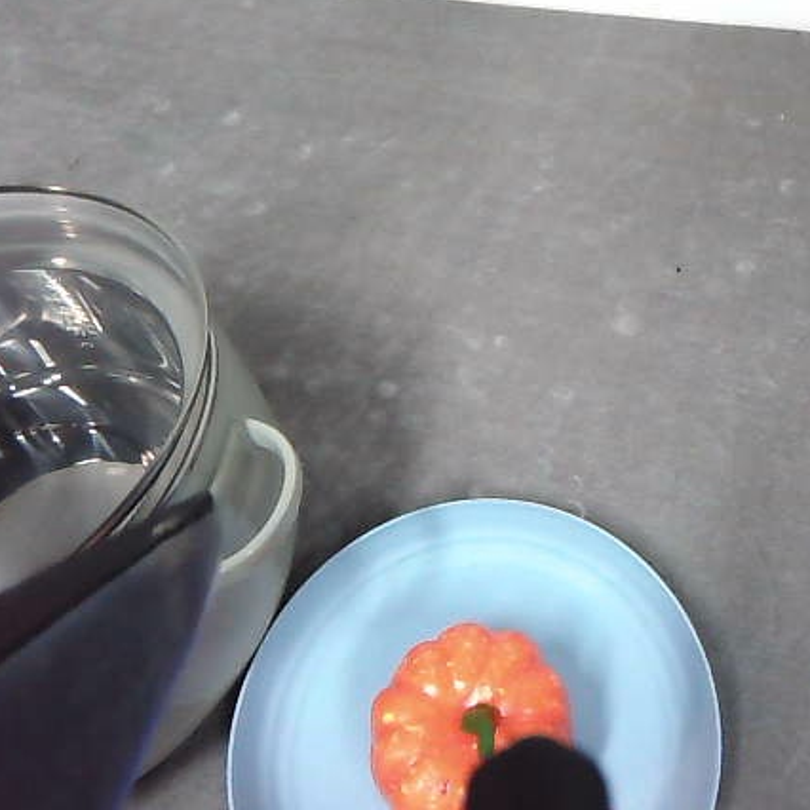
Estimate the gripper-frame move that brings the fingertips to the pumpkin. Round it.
left by 1 in; down by 7 in; forward by 5 in
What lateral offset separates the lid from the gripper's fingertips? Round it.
left by 9 in
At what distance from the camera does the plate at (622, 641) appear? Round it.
15 in
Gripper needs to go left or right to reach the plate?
right
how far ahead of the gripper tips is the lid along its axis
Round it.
11 in
